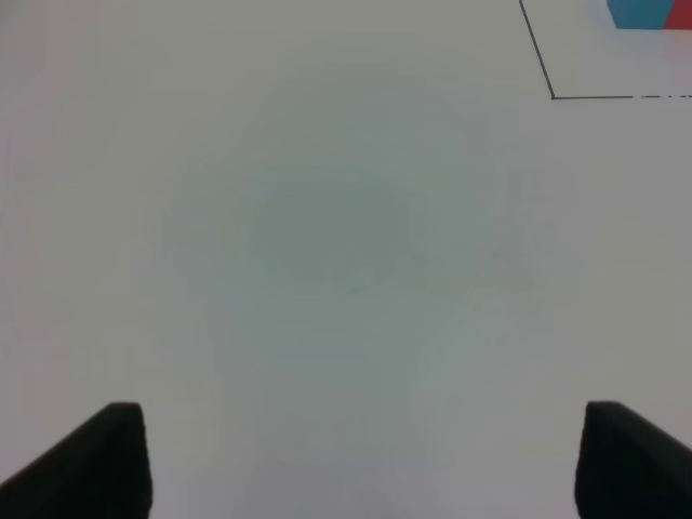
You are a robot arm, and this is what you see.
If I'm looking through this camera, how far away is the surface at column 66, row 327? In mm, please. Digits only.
389
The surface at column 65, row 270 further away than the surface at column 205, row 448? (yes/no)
yes
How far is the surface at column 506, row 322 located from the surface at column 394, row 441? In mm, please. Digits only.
105
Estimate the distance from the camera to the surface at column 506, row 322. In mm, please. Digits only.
403
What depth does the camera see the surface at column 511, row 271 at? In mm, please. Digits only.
426
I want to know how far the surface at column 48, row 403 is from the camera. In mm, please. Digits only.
361
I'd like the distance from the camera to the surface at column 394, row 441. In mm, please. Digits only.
357
